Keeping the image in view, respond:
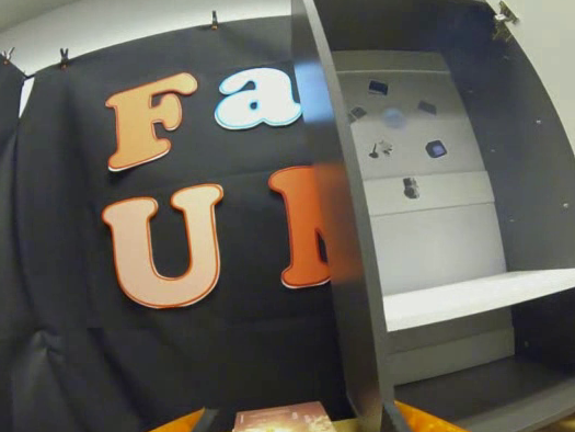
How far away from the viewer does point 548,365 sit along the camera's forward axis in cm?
44.4

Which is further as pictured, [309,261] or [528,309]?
[309,261]

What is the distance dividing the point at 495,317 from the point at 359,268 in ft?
1.394

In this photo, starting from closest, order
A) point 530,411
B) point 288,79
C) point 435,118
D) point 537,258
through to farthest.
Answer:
point 530,411 < point 537,258 < point 435,118 < point 288,79

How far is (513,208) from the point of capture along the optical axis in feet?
1.916

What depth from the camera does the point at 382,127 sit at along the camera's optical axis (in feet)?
2.268

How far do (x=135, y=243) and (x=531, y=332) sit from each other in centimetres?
90.0

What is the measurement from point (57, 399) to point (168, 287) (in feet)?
1.536

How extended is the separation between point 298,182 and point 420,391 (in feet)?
1.825

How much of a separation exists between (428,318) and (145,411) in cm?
80.2

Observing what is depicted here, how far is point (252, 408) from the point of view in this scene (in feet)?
2.372

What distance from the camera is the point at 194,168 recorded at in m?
0.826

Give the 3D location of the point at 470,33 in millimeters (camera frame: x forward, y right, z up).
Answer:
(583, 385, 462)

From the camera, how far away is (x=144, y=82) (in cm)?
90.2

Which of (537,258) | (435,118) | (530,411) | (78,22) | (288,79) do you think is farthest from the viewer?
(78,22)

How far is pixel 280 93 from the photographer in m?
0.871

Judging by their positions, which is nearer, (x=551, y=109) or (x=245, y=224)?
(x=551, y=109)

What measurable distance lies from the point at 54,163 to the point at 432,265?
3.277 ft

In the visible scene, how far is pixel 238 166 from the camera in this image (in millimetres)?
822

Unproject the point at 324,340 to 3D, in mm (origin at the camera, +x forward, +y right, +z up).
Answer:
(736, 84, -316)

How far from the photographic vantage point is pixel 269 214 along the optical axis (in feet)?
2.595

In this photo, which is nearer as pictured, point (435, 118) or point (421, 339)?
point (421, 339)

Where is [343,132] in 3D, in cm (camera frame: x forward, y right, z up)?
(38.3, 6.2, 10.9)
